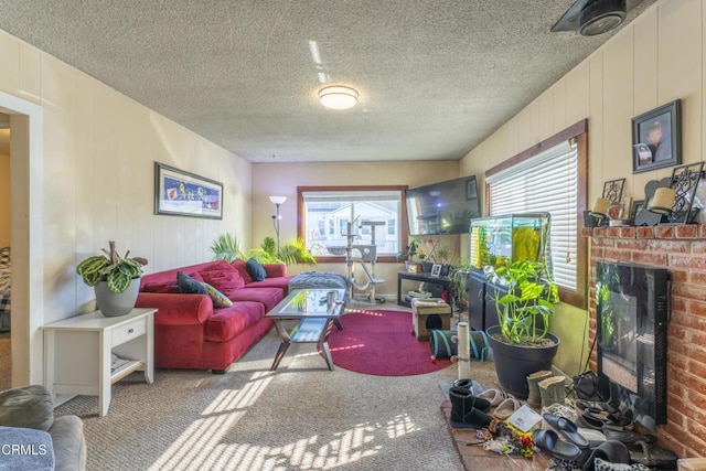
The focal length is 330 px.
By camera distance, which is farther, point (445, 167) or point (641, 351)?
point (445, 167)

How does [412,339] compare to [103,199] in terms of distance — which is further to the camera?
[412,339]

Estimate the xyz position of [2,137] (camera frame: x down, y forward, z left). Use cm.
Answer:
(-118, 396, 421)

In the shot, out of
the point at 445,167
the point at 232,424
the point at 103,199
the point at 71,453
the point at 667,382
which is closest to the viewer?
the point at 71,453

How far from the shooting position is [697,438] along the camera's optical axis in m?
1.41

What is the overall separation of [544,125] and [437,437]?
262 centimetres

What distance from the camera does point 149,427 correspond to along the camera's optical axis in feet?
6.60

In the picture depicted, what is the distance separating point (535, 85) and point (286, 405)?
3.13 meters

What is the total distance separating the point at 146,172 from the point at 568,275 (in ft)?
12.9

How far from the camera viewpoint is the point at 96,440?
188 cm

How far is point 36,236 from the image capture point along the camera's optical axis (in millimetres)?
2152

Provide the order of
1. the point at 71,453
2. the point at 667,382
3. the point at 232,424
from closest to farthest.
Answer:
the point at 71,453 < the point at 667,382 < the point at 232,424

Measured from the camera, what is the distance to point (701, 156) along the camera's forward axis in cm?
151

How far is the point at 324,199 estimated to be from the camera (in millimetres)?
5918

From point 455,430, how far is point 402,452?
34 centimetres

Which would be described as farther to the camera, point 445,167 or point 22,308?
point 445,167

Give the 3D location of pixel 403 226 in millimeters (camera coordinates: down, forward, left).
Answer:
(-155, 5781, -882)

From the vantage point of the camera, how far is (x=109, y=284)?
7.44ft

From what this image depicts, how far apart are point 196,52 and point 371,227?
3.85m

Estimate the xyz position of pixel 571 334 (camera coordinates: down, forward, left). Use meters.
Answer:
(0.74, 2.47, -1.64)

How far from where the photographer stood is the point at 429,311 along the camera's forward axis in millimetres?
3506

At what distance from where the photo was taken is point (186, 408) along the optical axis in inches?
87.7

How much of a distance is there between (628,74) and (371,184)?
4.08 metres
